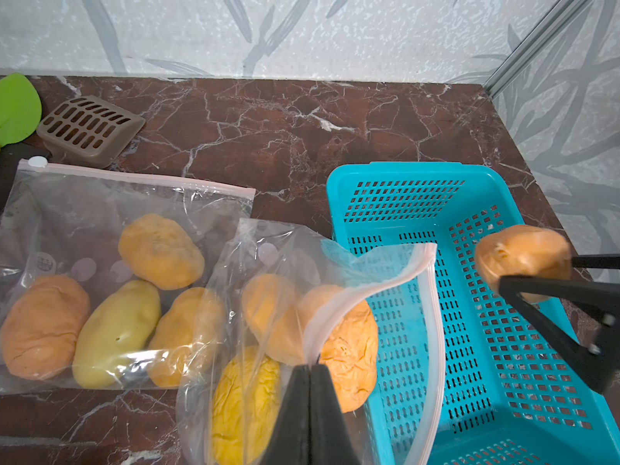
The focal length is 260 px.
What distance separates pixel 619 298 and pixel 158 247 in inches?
14.18

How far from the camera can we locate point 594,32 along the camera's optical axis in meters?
0.49

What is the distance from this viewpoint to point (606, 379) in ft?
0.53

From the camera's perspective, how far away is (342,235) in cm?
27.2

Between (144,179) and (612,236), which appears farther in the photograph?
(612,236)

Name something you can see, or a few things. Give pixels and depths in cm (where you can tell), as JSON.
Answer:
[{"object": "brown scoop", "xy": [89, 128], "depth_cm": 33.9}, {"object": "green trowel", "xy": [2, 109], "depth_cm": 33.0}, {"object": "open zipper bag", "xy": [383, 278]}]

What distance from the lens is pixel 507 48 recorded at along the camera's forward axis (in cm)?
58.1

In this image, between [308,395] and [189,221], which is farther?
[189,221]

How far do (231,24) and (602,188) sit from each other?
28.96 inches

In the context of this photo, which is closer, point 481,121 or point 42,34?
point 42,34

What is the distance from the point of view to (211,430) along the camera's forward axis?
0.684 feet

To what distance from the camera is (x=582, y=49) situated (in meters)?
0.51

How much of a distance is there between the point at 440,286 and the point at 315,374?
0.37m

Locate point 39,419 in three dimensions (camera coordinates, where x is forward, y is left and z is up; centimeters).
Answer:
(24.6, 25.4, -16.5)

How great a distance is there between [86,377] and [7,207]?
20.2 centimetres

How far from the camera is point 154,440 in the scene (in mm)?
260

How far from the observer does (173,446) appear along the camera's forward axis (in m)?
0.26

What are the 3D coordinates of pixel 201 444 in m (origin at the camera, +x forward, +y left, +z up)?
(0.232, 0.096, -0.176)
